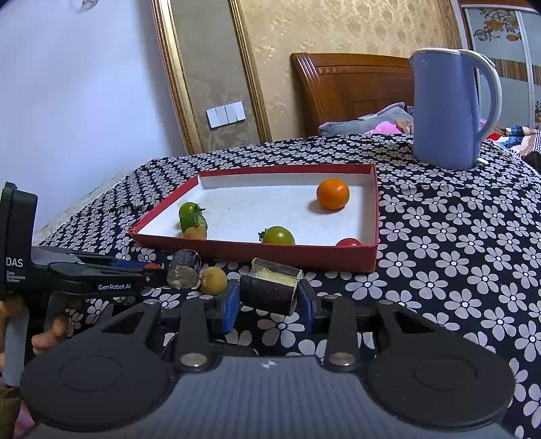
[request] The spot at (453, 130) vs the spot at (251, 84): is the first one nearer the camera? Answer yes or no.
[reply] Yes.
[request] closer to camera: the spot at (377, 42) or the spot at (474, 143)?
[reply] The spot at (474, 143).
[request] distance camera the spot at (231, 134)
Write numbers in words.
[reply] One thousand one hundred nineteen millimetres.
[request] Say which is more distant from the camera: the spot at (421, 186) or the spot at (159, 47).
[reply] The spot at (159, 47).
